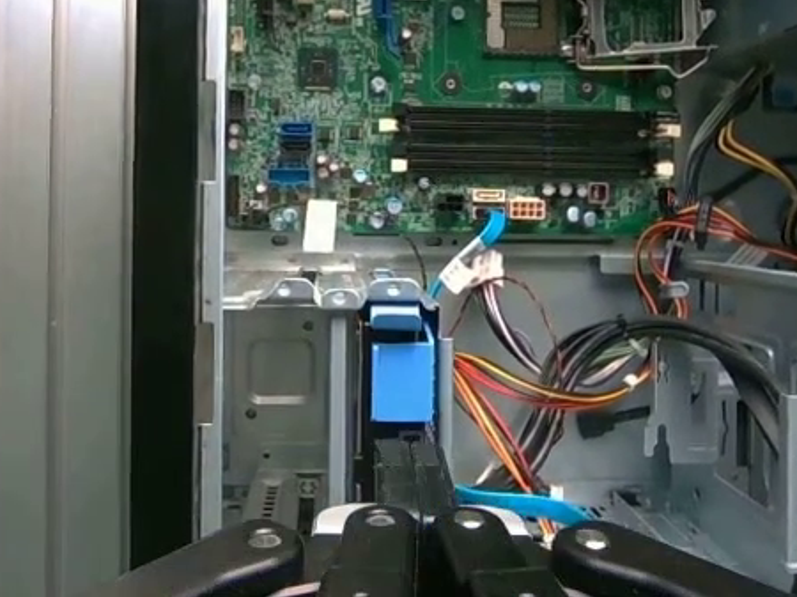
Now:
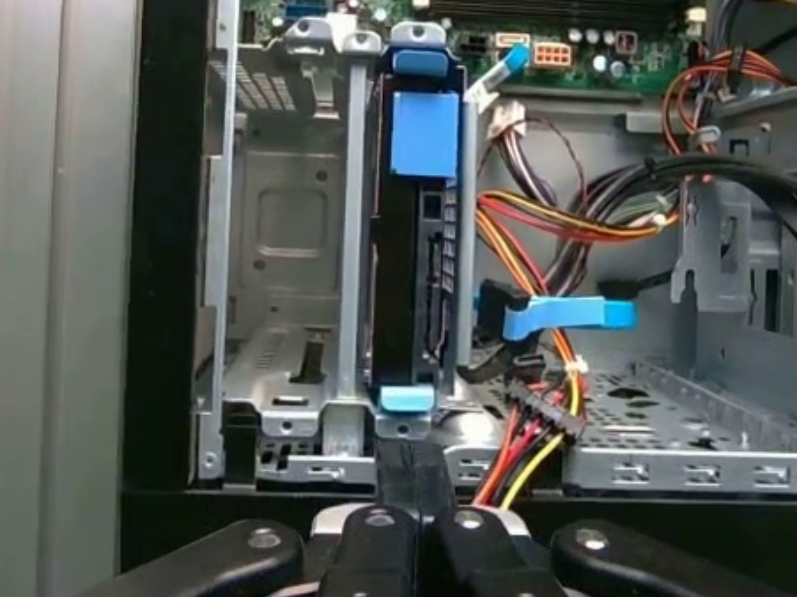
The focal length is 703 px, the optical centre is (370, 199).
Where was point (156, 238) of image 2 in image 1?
[153, 511]
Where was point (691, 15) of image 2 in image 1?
[660, 168]
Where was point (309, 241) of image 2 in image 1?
[297, 388]
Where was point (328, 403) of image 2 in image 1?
out of view
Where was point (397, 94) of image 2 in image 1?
[376, 346]
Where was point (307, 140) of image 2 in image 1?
hidden
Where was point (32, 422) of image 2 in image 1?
[36, 571]
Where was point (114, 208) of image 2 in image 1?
[108, 361]
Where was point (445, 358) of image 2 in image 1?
hidden
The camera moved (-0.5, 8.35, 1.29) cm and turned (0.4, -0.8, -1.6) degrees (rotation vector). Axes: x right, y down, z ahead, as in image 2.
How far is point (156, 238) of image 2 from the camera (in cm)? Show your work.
In image 1: (153, 511)
Lens distortion: small
With the camera's turn undone = (153, 511) rotated by (-0.4, 0.8, 1.6) degrees = (154, 509)
Shift in y = 509 - 238 = 271 px
Pixels from centre = 509 - 199 = 310 px
Depth = (focal length * move down - pixels from centre * move ahead) / shift = (703 * 8.35 - 310 * 1.29) / 271 = (5870.05 - 399.9) / 271 = 5470.15 / 271 = 20.2 cm
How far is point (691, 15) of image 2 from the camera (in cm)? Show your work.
In image 1: (660, 168)
Lens distortion: small
With the camera's turn undone = (660, 168) rotated by (-0.4, 0.8, 1.6) degrees = (672, 181)
Shift in y = 181 - 15 = 166 px
Pixels from centre = 181 - 199 = -18 px
Depth = (focal length * move down - pixels from centre * move ahead) / shift = (703 * 8.35 - (-18) * 1.29) / 166 = (5870.05 - (-23.22)) / 166 = 5893.27 / 166 = 35.5 cm
